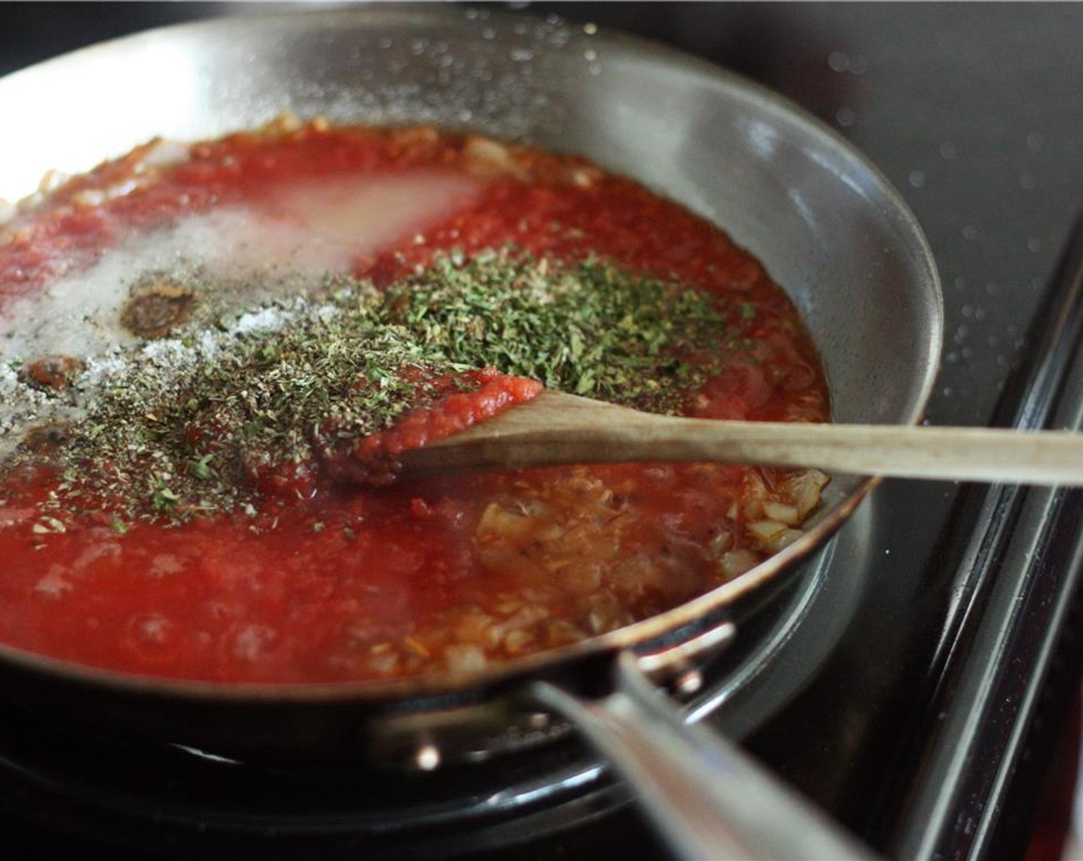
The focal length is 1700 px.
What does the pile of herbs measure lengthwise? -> around 15.5 centimetres
